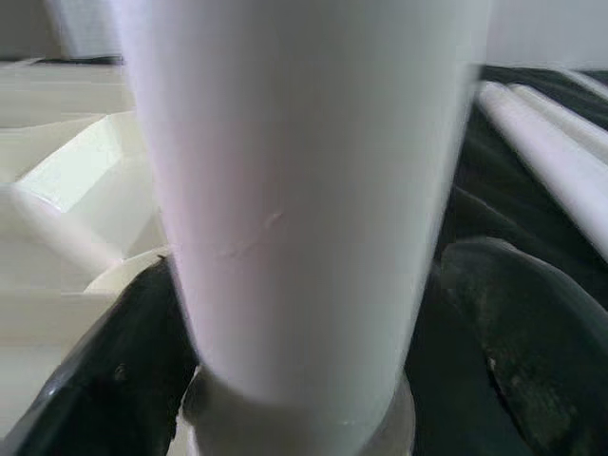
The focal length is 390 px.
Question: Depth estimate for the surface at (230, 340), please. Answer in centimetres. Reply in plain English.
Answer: From the viewpoint of this photo, the surface at (230, 340) is 6.2 cm away.

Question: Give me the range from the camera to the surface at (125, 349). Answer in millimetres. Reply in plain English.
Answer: From the viewpoint of this photo, the surface at (125, 349) is 61 mm away.

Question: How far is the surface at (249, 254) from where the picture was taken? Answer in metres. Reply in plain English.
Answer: The distance between the lens and the surface at (249, 254) is 0.054 m.

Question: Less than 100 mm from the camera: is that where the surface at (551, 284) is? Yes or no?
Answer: Yes

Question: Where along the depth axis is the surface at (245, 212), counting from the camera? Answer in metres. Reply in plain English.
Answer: In camera coordinates, the surface at (245, 212) has a depth of 0.053 m.

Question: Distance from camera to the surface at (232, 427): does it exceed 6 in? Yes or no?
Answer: No

